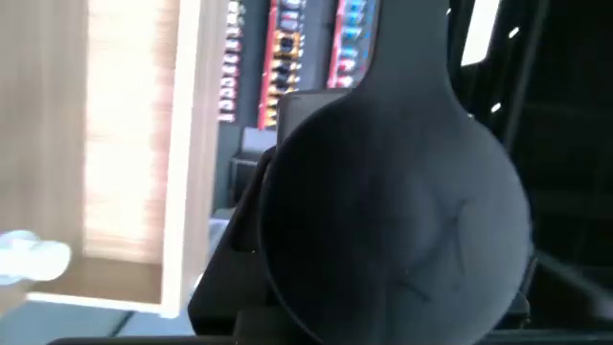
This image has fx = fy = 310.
Q: distance from camera to point (59,78)? I need it in cm. Answer in JSON.
A: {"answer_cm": 47.8}
Q: Point (15,67) — depth? I need it in cm. Answer in JSON.
A: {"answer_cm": 40.7}
Q: please estimate depth for point (73,276)
I need it in cm. Answer in JSON.
A: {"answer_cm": 56.5}
Q: If I'm looking through this camera, how far away is point (131,241)? I need it in cm. Answer in JSON.
A: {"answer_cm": 60.0}
Q: Please verify whether the lens is less than 80 cm from point (152,164). Answer in JSON.
A: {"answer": true}
Q: Find the depth of point (180,192). I need it in cm. Answer in JSON.
A: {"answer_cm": 46.4}
